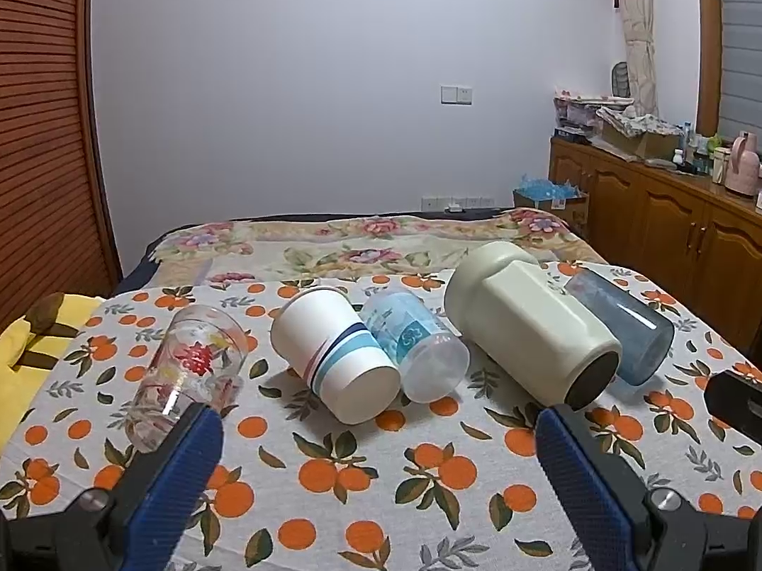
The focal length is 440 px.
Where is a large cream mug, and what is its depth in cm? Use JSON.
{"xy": [534, 331], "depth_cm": 28.2}
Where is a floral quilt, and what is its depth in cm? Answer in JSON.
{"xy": [378, 238], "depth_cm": 134.7}
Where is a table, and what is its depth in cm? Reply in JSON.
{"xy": [371, 543], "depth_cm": 20.4}
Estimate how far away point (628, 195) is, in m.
1.663
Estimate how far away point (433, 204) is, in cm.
235.2
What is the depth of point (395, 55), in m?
1.949
